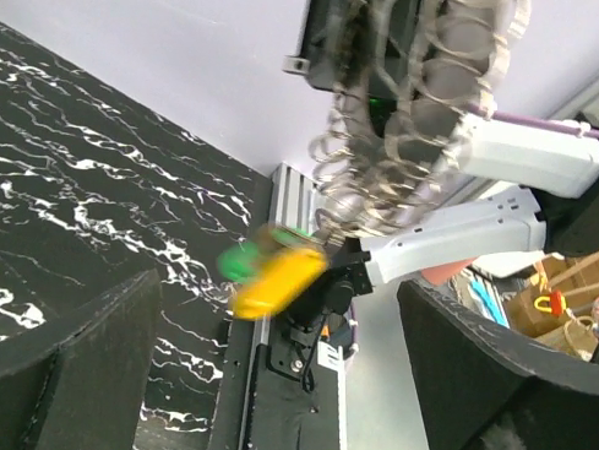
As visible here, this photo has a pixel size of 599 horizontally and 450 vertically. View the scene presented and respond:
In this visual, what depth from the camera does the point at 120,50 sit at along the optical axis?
729 millimetres

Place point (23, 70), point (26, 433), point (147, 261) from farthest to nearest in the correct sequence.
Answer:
point (23, 70) → point (147, 261) → point (26, 433)

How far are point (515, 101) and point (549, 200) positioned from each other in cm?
32.7

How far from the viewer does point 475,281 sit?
3.430ft

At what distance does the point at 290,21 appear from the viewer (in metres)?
0.69

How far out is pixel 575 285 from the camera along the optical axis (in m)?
3.39

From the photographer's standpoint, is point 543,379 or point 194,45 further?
point 194,45

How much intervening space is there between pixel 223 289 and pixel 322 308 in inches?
4.97

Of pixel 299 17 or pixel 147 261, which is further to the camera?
pixel 299 17

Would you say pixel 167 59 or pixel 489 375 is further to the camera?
pixel 167 59

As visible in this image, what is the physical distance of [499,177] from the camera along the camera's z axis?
460mm

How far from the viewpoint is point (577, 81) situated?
744 mm

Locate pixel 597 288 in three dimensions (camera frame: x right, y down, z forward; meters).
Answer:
(1.987, 0.426, 3.205)

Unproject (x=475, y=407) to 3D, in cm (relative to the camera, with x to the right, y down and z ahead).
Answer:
(3.3, 3.4, 9.0)

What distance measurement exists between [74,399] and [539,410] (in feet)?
0.26

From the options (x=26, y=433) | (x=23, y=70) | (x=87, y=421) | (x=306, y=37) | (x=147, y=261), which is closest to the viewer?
(x=26, y=433)

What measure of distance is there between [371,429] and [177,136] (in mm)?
497

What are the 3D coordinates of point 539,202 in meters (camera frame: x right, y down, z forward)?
(0.256, -0.023, 0.512)

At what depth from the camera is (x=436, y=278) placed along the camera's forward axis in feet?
3.02

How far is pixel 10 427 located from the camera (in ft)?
0.22

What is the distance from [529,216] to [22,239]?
1.712 feet

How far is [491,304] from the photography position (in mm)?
1016

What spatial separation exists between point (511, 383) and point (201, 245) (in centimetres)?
56.6
